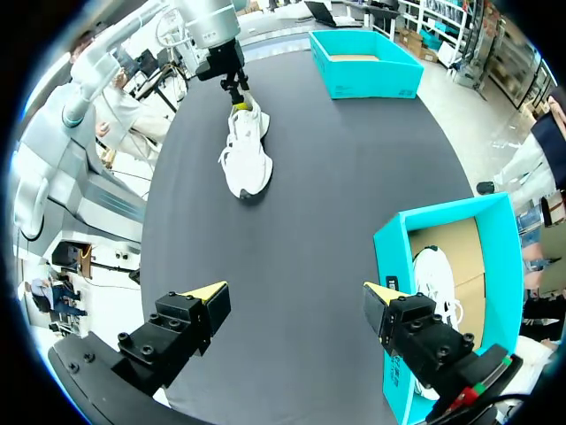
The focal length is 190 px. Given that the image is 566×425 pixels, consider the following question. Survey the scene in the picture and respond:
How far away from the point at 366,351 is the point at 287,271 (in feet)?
0.77

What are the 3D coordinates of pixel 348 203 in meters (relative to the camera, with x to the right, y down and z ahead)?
(0.107, -0.030, 0.374)

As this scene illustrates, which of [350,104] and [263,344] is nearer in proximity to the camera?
[263,344]

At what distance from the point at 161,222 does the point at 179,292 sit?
0.22m

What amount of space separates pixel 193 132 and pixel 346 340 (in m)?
0.76

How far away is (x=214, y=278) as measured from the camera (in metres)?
0.37

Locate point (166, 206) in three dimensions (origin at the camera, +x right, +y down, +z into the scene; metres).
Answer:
(-0.390, -0.033, 0.457)

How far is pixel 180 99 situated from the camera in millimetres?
1463

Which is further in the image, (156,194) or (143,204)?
(143,204)

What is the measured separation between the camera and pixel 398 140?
40.1cm

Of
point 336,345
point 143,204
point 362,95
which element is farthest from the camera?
point 143,204

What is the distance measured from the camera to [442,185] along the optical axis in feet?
1.14

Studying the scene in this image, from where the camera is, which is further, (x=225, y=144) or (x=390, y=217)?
(x=225, y=144)

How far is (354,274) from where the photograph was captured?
13.04 inches

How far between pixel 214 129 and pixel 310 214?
0.43 m

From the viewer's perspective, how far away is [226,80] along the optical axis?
11.74 inches

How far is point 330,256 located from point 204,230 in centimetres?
29.6

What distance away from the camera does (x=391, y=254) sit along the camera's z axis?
10.13 inches

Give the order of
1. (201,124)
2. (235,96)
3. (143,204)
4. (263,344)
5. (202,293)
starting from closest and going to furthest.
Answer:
(202,293), (263,344), (235,96), (201,124), (143,204)

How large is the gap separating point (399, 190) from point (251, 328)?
43.1cm

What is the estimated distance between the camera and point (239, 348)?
12.44 inches

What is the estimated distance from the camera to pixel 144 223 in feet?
1.50

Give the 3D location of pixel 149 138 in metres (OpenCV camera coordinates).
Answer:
(-1.155, -0.623, 1.019)
